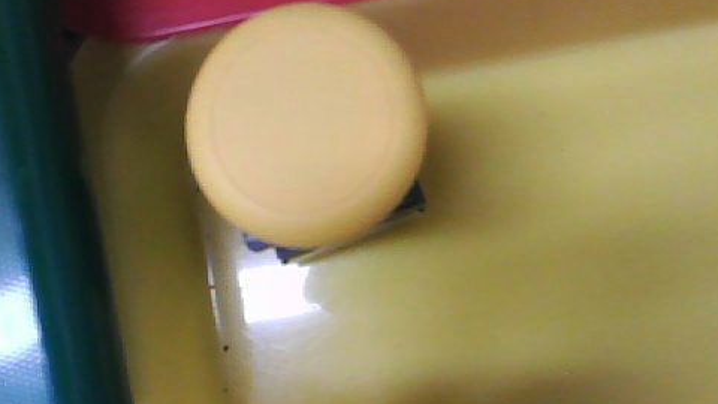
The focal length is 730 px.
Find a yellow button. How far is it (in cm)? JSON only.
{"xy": [307, 118], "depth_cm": 11.9}
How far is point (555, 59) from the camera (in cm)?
18.9
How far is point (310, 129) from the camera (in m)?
0.119
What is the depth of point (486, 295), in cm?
19.3
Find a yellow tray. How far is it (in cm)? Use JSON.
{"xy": [585, 310], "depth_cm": 19.0}
